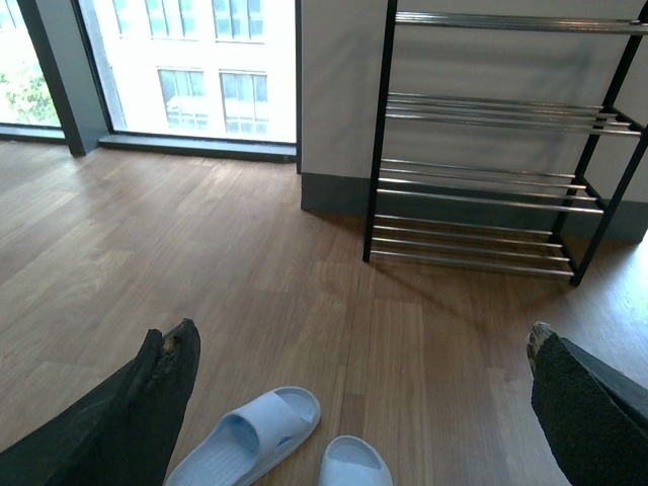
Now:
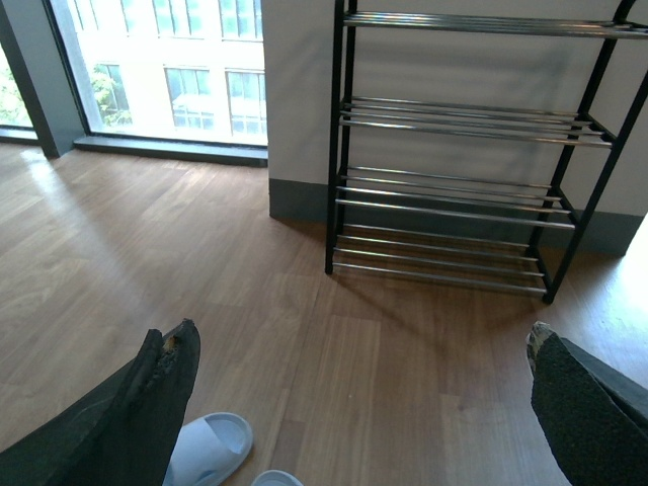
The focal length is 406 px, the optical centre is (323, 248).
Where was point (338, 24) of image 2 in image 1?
moved
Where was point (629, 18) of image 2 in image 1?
out of view
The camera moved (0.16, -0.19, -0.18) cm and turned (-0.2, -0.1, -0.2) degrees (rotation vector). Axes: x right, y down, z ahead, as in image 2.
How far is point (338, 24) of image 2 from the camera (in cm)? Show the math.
In image 1: it moved, so can't triangulate
Depth ≈ 63.8 cm
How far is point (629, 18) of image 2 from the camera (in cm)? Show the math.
In image 1: out of view, so can't triangulate
Depth ≈ 72.3 cm
